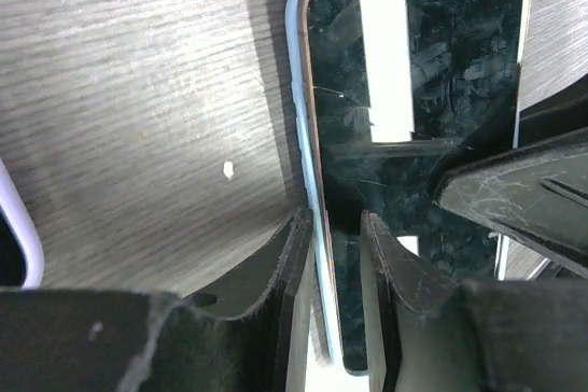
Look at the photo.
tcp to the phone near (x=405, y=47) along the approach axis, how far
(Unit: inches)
1.3 inches
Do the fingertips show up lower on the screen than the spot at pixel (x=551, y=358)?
No
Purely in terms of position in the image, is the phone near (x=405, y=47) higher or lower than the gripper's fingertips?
Higher
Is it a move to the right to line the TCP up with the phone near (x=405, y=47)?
Yes
